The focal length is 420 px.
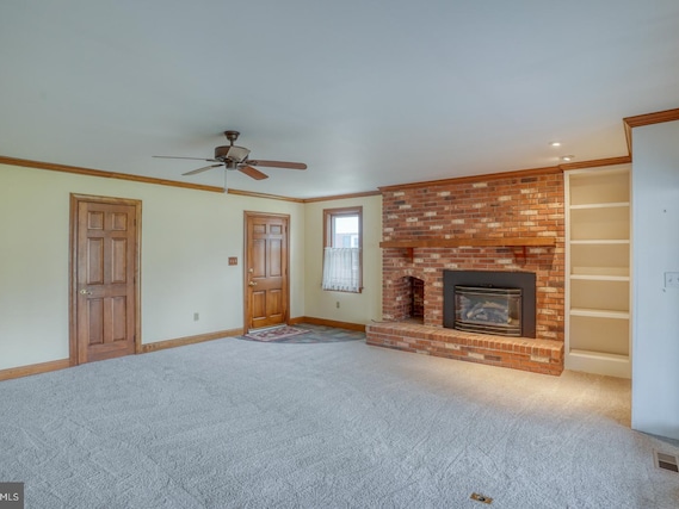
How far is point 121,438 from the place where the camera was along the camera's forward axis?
296cm

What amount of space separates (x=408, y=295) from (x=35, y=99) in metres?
5.26

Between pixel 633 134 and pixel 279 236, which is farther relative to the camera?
pixel 279 236

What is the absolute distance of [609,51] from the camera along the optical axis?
218 centimetres

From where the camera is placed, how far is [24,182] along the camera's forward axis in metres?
4.45

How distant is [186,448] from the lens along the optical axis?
282 centimetres

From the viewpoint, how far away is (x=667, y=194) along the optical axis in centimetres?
310

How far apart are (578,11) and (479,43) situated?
0.41 m

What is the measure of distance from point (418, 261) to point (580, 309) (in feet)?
6.71

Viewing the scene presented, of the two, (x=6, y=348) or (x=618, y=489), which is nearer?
(x=618, y=489)

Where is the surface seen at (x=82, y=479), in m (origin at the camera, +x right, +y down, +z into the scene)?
(-1.50, 1.32, 2.42)

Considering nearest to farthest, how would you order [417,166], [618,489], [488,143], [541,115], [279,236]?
[618,489], [541,115], [488,143], [417,166], [279,236]

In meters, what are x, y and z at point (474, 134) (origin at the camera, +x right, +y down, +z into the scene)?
(1.12, -1.00, 3.57)

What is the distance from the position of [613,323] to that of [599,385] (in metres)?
0.95

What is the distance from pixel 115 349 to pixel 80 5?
4.48m

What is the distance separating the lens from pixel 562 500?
233 centimetres

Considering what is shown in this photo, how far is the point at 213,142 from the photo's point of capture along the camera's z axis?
12.2 feet

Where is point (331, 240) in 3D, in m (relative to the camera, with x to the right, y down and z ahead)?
(-0.15, -0.25, 7.43)

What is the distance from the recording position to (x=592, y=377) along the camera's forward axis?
4576mm

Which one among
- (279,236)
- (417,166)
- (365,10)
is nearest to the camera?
(365,10)

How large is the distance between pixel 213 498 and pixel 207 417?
1154mm

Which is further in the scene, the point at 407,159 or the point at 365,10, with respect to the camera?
the point at 407,159

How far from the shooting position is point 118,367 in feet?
15.6
